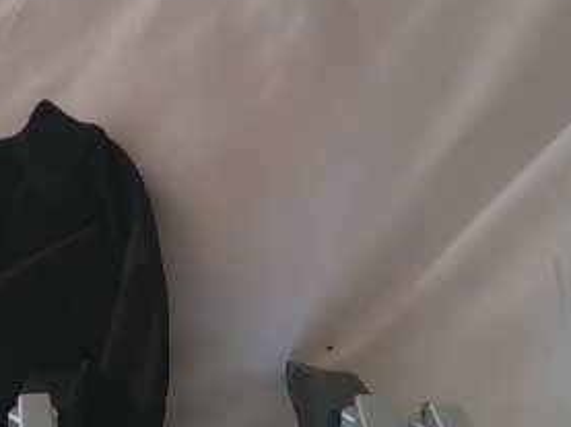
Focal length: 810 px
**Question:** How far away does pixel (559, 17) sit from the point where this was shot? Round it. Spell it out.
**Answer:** Twenty-three centimetres

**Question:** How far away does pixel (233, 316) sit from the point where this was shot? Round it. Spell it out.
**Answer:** Twenty-two centimetres

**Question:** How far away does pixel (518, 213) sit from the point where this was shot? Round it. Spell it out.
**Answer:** Twenty-one centimetres

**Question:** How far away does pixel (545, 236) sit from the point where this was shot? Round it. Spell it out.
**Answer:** Twenty centimetres

